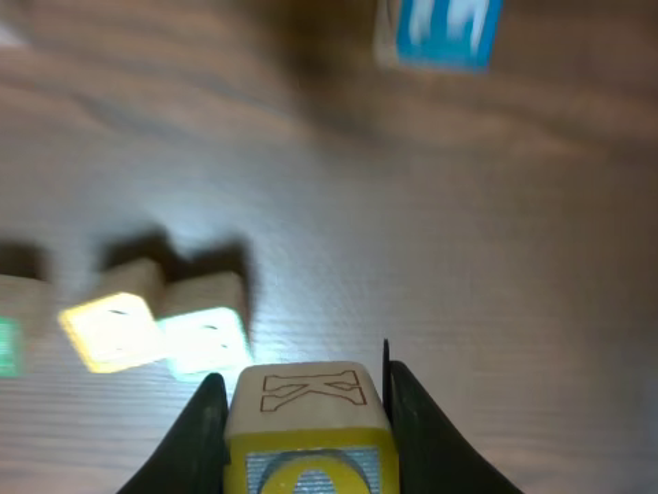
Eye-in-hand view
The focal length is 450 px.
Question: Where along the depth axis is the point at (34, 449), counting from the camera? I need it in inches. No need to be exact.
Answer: About 9 inches.

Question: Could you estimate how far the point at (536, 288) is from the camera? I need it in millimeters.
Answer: About 219 millimeters.

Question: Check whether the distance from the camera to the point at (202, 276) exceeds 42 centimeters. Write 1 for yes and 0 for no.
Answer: 0

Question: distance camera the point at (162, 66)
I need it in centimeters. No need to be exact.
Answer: About 16 centimeters.

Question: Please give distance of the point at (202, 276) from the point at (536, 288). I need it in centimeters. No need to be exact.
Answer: About 16 centimeters.

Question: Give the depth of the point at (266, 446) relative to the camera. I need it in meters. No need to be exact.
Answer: About 0.07 meters.

